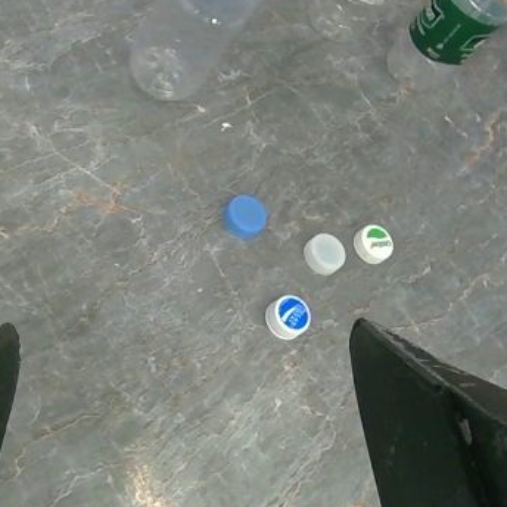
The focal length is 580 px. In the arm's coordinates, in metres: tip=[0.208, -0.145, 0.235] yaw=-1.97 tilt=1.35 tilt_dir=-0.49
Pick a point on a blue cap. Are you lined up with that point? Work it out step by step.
Blue cap: pixel (246, 215)
Going straight down, the gripper lands at: (57, 456)
Gap right in the image ≈ 0.125 m
Gap up in the image ≈ 0.181 m
Image right, in the arm's axes = (cos(yaw), sin(yaw)) = (cos(-1.97), sin(-1.97)) = (-0.389, -0.921)
Image up, in the arm's axes = (-sin(yaw), cos(yaw)) = (0.921, -0.389)
Move = gap right * image right + gap up * image up = 0.125 * (-0.389, -0.921) + 0.181 * (0.921, -0.389) = (0.118, -0.186) m
Target = tip + move = (0.208, -0.145) + (0.118, -0.186) = (0.326, -0.331) m
Length of the move = sqrt(0.118^2 + (-0.186)^2) = 0.220 m
Lined up (within 0.02 m)? 0.220 >= 0.02, so no
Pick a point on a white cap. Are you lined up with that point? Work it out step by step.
White cap: pixel (324, 255)
Going straight down, the gripper lands at: (57, 456)
Gap right in the image ≈ 0.193 m
Gap up in the image ≈ 0.158 m
Image right, in the arm's axes = (cos(yaw), sin(yaw)) = (cos(-1.97), sin(-1.97)) = (-0.389, -0.921)
Image up, in the arm's axes = (-sin(yaw), cos(yaw)) = (0.921, -0.389)
Move = gap right * image right + gap up * image up = 0.193 * (-0.389, -0.921) + 0.158 * (0.921, -0.389) = (0.070, -0.239) m
Target = tip + move = (0.208, -0.145) + (0.070, -0.239) = (0.278, -0.384) m
Length of the move = sqrt(0.070^2 + (-0.239)^2) = 0.249 m
Lined up (within 0.02 m)? 0.249 >= 0.02, so no
